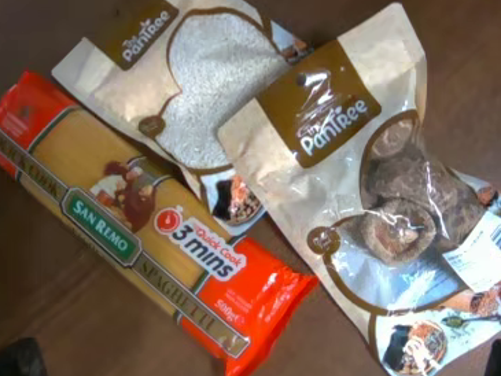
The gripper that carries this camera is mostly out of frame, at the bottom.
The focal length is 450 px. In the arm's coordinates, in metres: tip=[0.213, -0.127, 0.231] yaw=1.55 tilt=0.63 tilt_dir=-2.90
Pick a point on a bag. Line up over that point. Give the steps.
Bag: pixel (437, 253)
Going straight down, the gripper lands at: (329, 303)
Error right in the image ≈ 0.075 m
Error up in the image ≈ 0.036 m
Image right, in the arm's axes = (cos(yaw), sin(yaw)) = (cos(1.55), sin(1.55)) = (0.021, 1.000)
Image up, in the arm's axes = (-sin(yaw), cos(yaw)) = (-1.000, 0.021)
Move = error right × image right + error up × image up = 0.075 × (0.021, 1.000) + 0.036 × (-1.000, 0.021) = (-0.034, 0.076) m
Goal = tip + move = (0.213, -0.127) + (-0.034, 0.076) = (0.179, -0.051) m
Length of the move = √((-0.034)² + 0.076²) = 0.083 m
Lined up before the move (within 0.02 m)? 0.083 ≥ 0.02, so no
